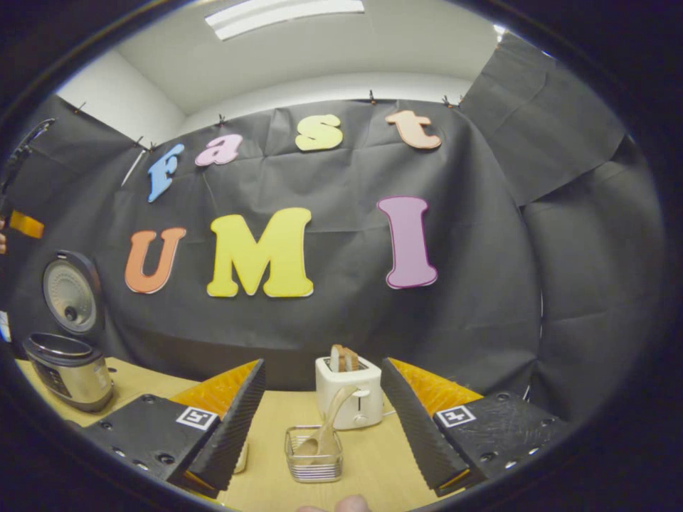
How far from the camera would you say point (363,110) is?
89.8 cm
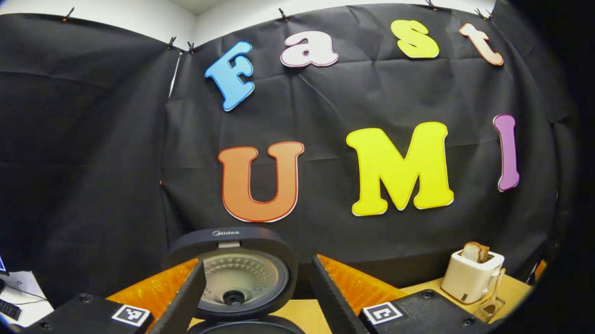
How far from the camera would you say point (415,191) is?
55.2 cm
